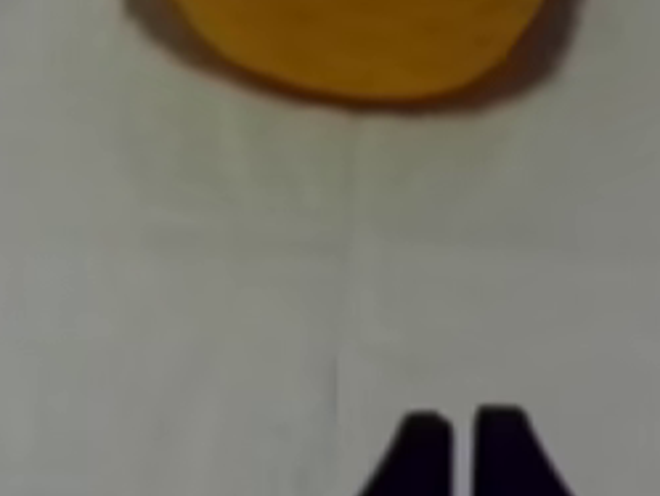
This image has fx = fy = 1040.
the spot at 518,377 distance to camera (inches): 12
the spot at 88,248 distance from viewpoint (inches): 14
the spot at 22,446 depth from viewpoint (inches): 12
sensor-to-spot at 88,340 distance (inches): 13
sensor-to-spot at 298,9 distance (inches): 13
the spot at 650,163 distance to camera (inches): 14
